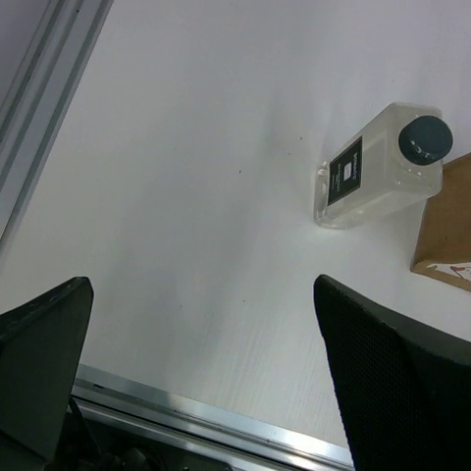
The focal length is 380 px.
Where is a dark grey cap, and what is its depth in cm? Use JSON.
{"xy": [426, 139], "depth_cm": 27.8}
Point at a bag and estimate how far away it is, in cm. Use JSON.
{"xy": [461, 244], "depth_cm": 38.4}
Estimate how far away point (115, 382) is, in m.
0.408
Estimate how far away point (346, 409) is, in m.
0.116
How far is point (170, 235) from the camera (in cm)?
43.6
